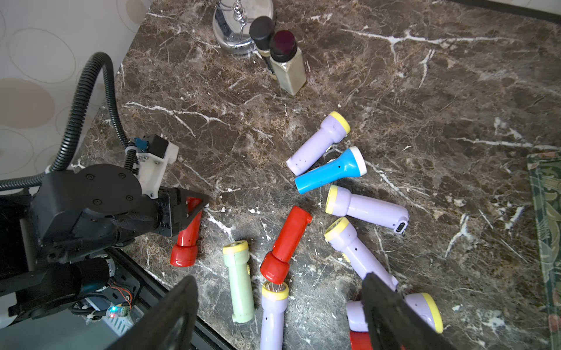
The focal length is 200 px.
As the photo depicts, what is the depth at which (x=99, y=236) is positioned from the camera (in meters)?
0.205

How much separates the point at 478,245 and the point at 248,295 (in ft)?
1.211

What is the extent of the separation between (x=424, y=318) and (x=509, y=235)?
0.177 metres

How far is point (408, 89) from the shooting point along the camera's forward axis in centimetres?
35.0

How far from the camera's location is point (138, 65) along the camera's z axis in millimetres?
500

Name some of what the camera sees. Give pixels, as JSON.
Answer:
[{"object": "green patterned mat", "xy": [546, 213]}]

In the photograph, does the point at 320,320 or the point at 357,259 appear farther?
the point at 320,320

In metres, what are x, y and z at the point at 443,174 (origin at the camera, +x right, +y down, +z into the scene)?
(0.269, 0.002, 0.320)

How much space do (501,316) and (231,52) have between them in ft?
2.083

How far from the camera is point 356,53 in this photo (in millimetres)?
379

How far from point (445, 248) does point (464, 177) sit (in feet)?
0.363

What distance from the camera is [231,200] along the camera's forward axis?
0.395m

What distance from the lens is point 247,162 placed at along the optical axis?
0.399m

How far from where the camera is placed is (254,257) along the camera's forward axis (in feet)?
1.217

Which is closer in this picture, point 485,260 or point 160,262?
point 485,260

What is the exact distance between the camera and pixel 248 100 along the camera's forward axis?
16.44 inches

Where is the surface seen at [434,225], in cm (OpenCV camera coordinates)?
(24.9, 7.7, 31.3)

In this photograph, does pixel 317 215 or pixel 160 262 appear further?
pixel 160 262
